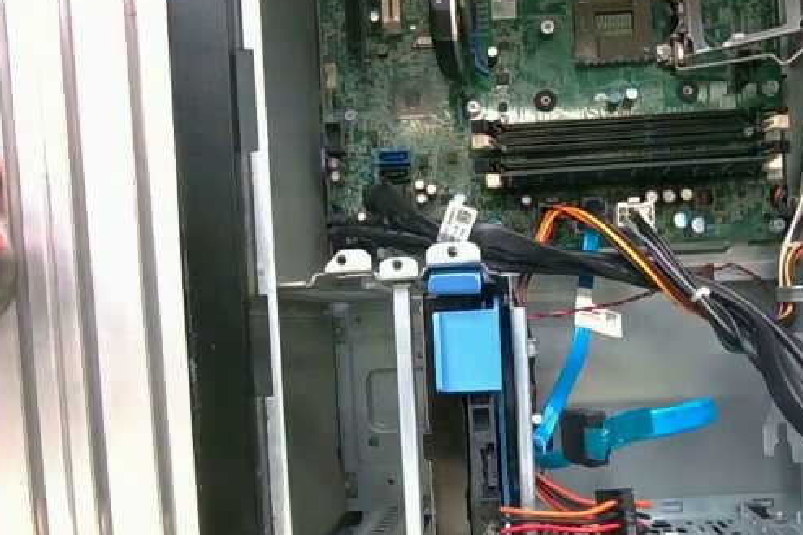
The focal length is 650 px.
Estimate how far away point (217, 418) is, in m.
0.20
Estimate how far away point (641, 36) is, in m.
0.34
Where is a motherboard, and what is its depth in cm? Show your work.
Position in the image: (501, 77)
Endpoints: (324, 93), (782, 93)
Apparent size = 782 - 324 = 458 px
True size: about 24.3 cm
Depth = focal length * true size / apparent size = 650 * 24.3 / 458 = 34.5 cm
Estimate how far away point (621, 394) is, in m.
0.36
